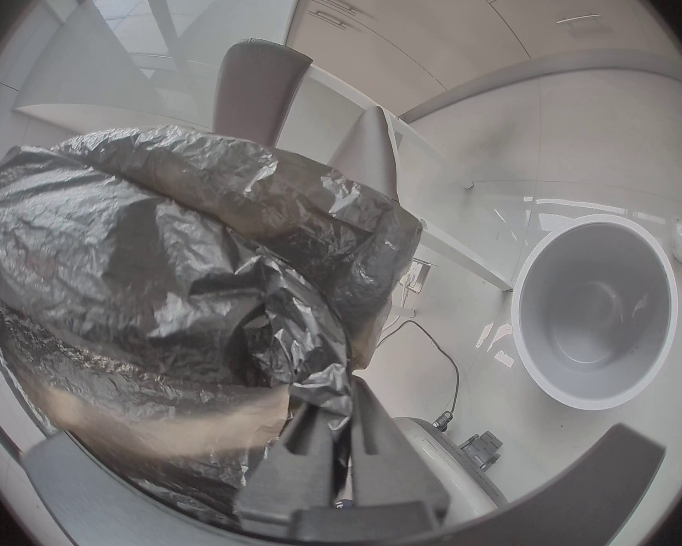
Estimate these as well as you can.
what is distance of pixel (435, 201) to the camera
~715 mm
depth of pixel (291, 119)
~793 mm
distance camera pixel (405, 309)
~668 mm
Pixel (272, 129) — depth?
~444 mm
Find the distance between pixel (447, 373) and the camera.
~501 mm
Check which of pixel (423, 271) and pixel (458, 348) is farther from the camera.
Pixel (423, 271)
